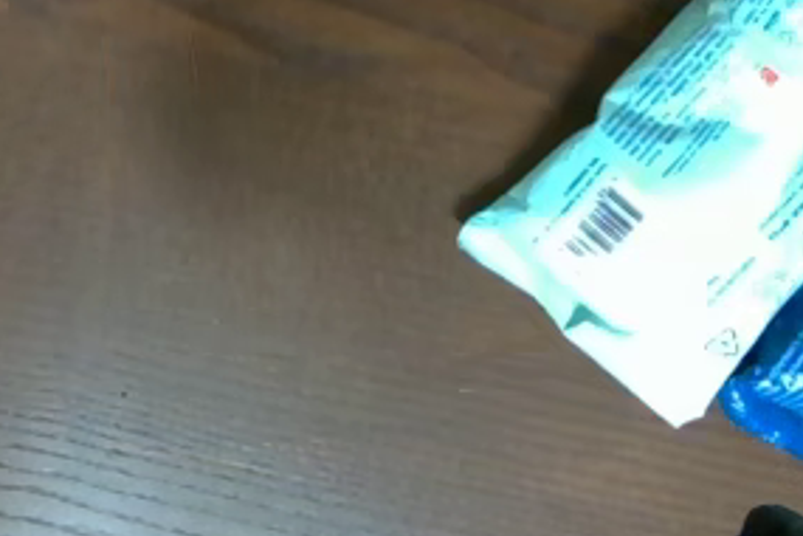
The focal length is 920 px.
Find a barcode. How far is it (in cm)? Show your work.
Location: (612, 218)
Opposite edges: (574, 252), (626, 200)
Size in pixels = sqrt((626 - 574)^2 + (252 - 200)^2) = 74 px
Actual size ≈ 1.9 cm
Distance = focal length * actual size / size in pixels = 920 * 1.9 / 74 = 23.6 cm
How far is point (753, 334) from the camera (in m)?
0.24
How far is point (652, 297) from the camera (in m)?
0.24
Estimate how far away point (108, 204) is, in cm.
26.0
